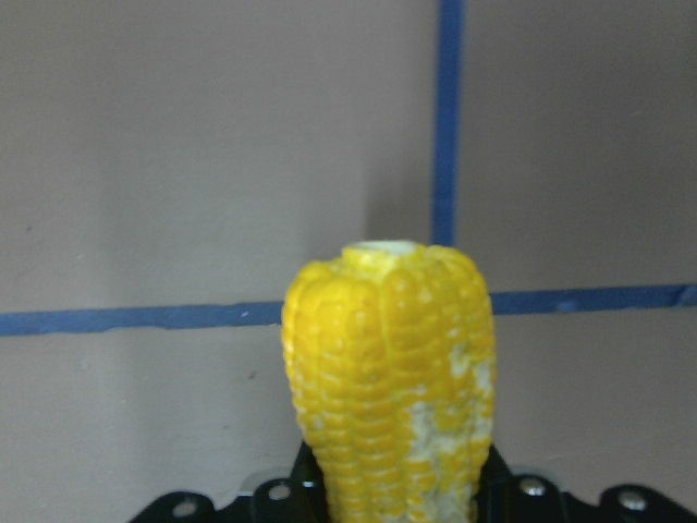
Q1. Estimate the camera's range to pixel (669, 60). Report lengths in centimeters. No need to be exact. Format: JSON
A1. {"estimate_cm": 23}

Q2. Estimate the camera's range to pixel (511, 43). Report lengths in centimeters. No need to be exact. Format: JSON
A2. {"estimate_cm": 23}

Q3. Estimate the camera's range to pixel (590, 335). Report lengths in centimeters. No need to be exact. Format: JSON
A3. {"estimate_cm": 25}

Q4. Estimate the camera's range to pixel (154, 166). Report lengths in centimeters. No need to be exact. Format: JSON
A4. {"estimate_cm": 23}

Q5. Estimate the camera's range to pixel (97, 149). Report lengths in centimeters. No need to be exact. Format: JSON
A5. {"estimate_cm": 23}

Q6. Estimate the camera's range to pixel (456, 179). Report lengths in centimeters. No need to be exact. Format: JSON
A6. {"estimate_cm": 23}

Q7. Camera distance of pixel (394, 446)? Report lengths in centimeters. No need to be exact. Format: JSON
A7. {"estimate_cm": 12}

Q8. Determine the distance from pixel (669, 60) to pixel (590, 335). Report lengths in centimeters. No need to be exact. Format: JSON
A8. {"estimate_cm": 13}

